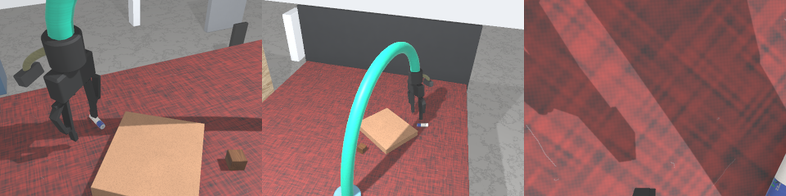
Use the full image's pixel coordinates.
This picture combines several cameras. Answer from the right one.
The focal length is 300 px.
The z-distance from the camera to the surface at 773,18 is 6.0 inches.
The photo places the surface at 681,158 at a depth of 6.3 inches.
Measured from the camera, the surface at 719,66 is 6.1 inches away.
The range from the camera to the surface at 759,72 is 6.2 inches.
